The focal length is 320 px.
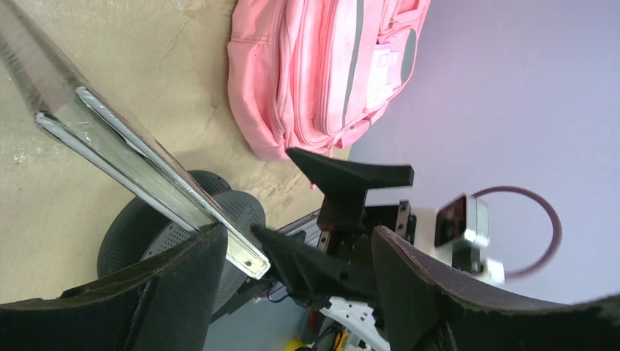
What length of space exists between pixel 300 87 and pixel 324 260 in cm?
22.1

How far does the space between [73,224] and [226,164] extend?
0.622 feet

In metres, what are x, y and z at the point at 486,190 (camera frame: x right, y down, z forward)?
(0.374, 0.030, 0.680)

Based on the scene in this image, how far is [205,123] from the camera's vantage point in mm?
387

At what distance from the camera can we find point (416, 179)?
2.503ft

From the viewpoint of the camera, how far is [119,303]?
0.066 meters

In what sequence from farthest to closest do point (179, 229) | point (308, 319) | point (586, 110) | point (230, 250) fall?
point (308, 319) → point (586, 110) → point (179, 229) → point (230, 250)

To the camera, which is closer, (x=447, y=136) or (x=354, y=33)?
(x=354, y=33)

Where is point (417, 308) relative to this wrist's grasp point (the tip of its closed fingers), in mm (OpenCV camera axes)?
(35, 10, -65)

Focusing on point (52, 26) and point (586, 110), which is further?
point (586, 110)

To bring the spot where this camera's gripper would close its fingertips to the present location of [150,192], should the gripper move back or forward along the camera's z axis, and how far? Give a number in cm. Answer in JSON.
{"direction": "back", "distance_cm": 2.8}

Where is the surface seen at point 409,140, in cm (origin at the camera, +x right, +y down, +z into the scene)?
(22.7, -8.6, 75.4)

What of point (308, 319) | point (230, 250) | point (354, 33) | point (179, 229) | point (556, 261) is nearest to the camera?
point (230, 250)

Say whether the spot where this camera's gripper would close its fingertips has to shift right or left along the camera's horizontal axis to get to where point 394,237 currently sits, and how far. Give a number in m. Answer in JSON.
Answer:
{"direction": "right", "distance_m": 0.038}

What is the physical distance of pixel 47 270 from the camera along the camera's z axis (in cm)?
30.1

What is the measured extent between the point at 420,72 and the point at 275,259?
59.9cm

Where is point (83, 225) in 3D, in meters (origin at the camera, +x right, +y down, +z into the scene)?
(-0.231, 0.049, 0.313)

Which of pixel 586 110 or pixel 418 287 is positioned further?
pixel 586 110

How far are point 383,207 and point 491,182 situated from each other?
470mm

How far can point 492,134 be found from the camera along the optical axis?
0.654 metres

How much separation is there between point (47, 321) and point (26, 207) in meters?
0.300

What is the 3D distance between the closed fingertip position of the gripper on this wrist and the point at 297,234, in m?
0.562

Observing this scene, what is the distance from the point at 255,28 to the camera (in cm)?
33.7

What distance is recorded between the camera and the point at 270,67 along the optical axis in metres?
0.343

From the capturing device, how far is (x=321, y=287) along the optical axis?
0.903ft

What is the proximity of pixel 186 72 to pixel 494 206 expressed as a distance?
0.653m

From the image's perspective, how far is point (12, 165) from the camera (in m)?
0.248
